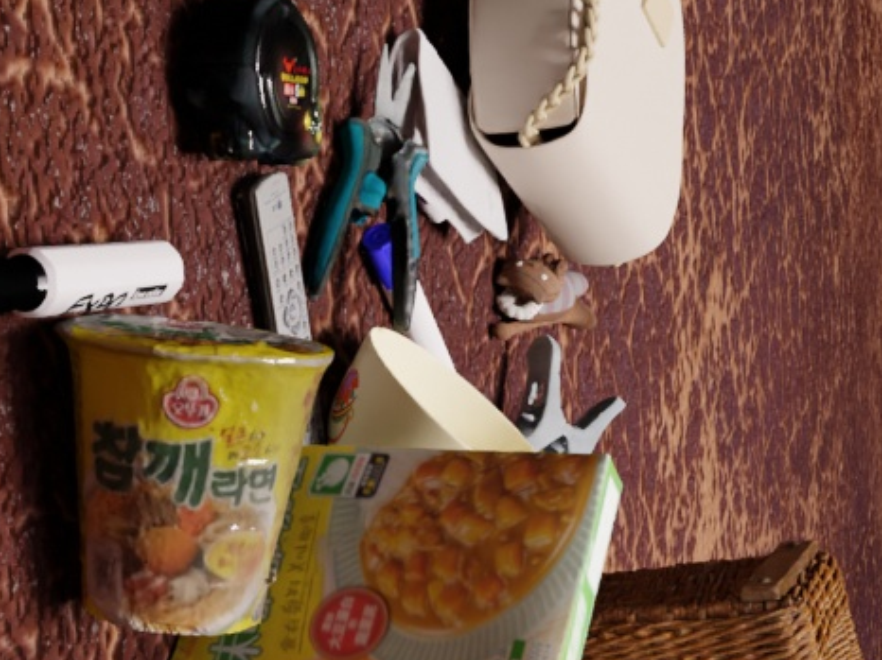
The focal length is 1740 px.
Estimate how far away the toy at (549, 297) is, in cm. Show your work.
Edge pixels: (493, 300), (592, 300)
Physical size ≈ 6.1 cm
Size in pixels = 592 - 493 = 99 px
Depth = focal length * physical size / size in pixels = 1740 * 6.1 / 99 = 107.2 cm
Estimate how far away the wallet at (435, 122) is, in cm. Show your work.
Edge pixels: (400, 34), (504, 241)
Physical size ≈ 12.5 cm
Size in pixels = sqrt((504 - 400)^2 + (241 - 34)^2) = 232 px
Depth = focal length * physical size / size in pixels = 1740 * 12.5 / 232 = 93.8 cm
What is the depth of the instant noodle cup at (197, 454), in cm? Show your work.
Edge pixels: (195, 321), (195, 635)
Physical size ≈ 11.6 cm
Size in pixels = 635 - 321 = 314 px
Depth = focal length * physical size / size in pixels = 1740 * 11.6 / 314 = 64.3 cm
